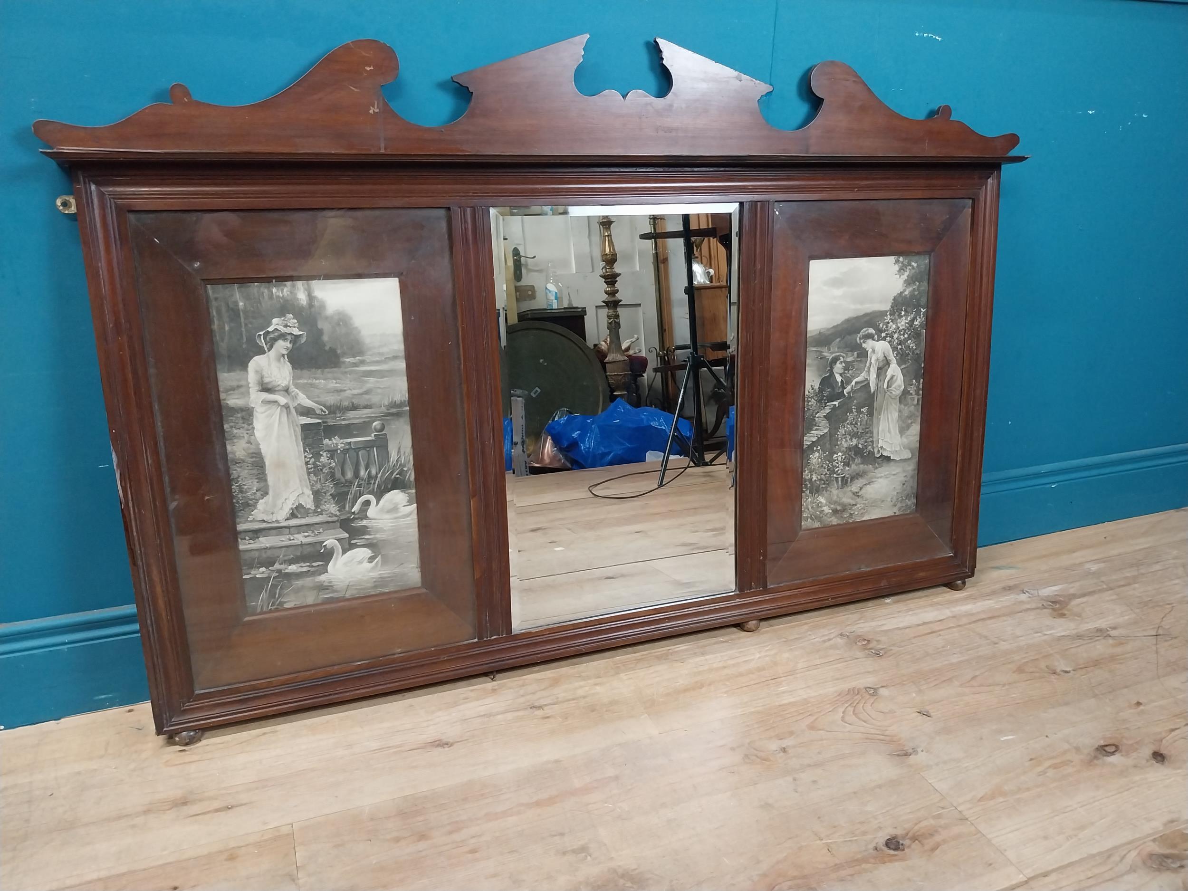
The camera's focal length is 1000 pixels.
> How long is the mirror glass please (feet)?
Maybe 1.9 ft.
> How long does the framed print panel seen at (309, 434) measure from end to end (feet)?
Maybe 1.9 ft.
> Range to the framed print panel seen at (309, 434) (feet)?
Roughly 4.2 ft from the viewpoint.
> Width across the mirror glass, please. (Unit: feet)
Best guess: 1.1 ft.
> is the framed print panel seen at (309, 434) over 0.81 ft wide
yes
